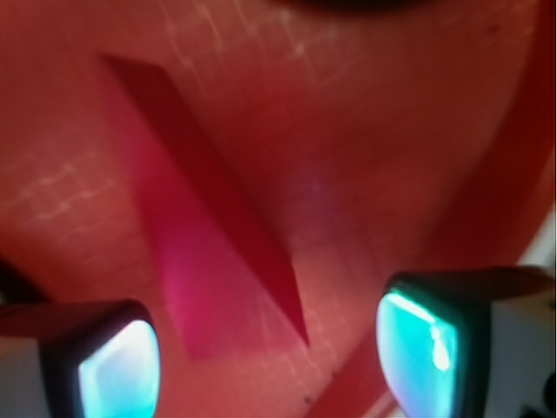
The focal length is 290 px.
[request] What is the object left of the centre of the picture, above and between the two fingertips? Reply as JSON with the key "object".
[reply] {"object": "pinkish-red wedge-shaped block"}
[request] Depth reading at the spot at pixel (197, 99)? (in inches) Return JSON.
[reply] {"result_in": 2.9}
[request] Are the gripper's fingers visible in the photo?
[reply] Yes, the gripper's fingers are visible.
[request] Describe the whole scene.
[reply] A pinkish-red, wedge-like object with flat faces lies on a red surface that has a faint pattern of pale lines. Two gripper fingertips with glowing cyan patches come in at the bottom corners, and part of something dark shows at the top edge.
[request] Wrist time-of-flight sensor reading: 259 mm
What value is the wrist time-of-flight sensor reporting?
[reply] 259 mm
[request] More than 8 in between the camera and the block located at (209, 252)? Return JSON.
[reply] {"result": false}
